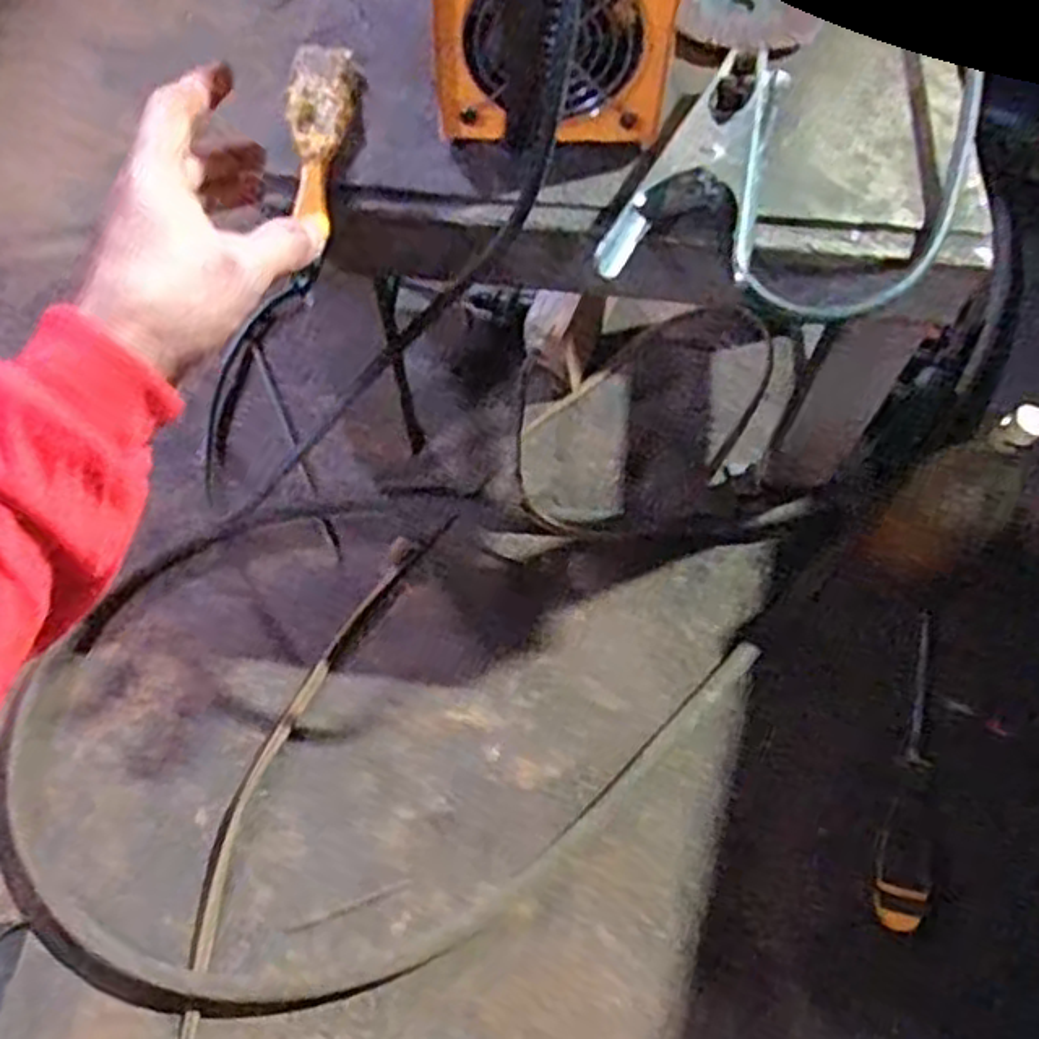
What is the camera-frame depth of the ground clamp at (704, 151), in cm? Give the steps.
Edges: (763, 52), (604, 280)
Actual span parallel to the image plane ≈ 13.9 cm
Span in pixels = √((763 - 604)² + (280 - 52)²) = 278 px
Focal length ≈ 960 px
Depth = focal length · actual span / span in pixels = 960 · 13.9 / 278 = 48.0 cm
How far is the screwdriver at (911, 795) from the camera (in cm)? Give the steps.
Edges: (921, 613), (903, 935)
Actual span parallel to the image plane ≈ 21.4 cm
Span in pixels = √((921 - 903)² + (935 - 613)²) = 323 px
Depth = focal length · actual span / span in pixels = 960 · 21.4 / 323 = 63.6 cm
